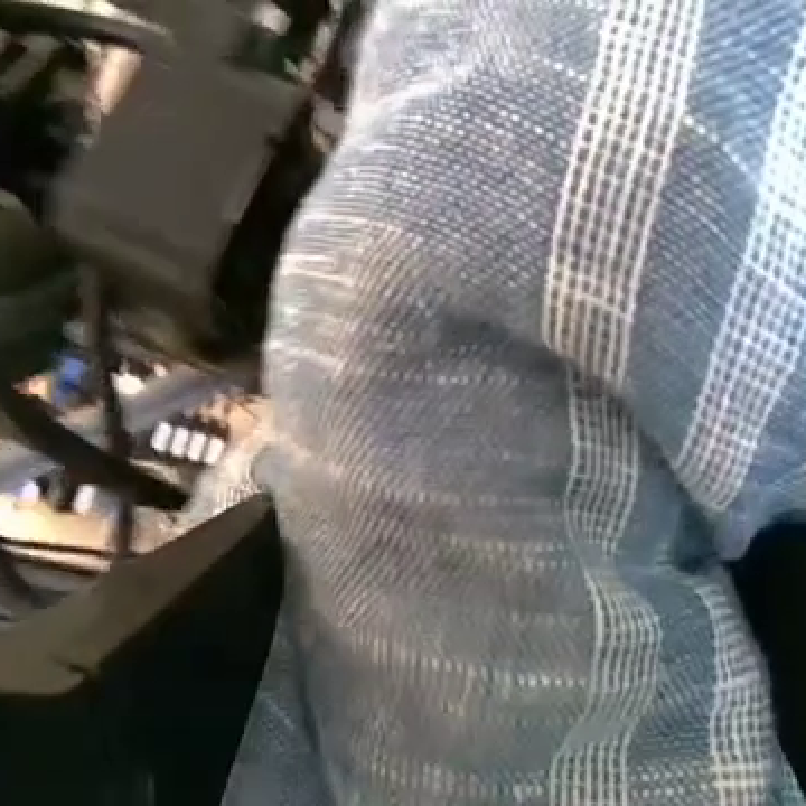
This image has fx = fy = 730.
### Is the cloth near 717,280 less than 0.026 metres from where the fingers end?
no

